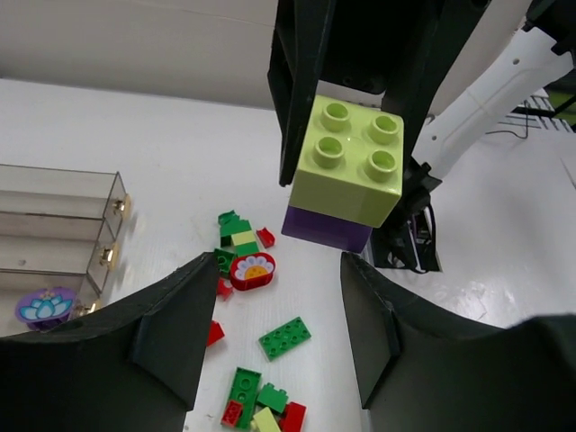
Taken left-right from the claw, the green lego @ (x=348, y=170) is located 2 cm right.
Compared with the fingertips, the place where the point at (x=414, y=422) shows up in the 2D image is lower.
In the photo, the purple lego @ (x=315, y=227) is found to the right of the gripper.
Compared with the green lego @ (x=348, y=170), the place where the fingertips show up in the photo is lower.
